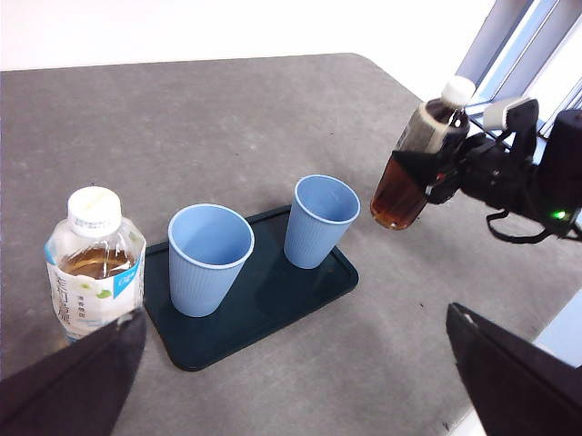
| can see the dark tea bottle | 1 |
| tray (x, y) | [265, 313] |
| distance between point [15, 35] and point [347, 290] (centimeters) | 62.7 |
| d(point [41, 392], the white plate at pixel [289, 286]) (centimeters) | No white plate in view |
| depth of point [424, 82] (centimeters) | 153.3 |
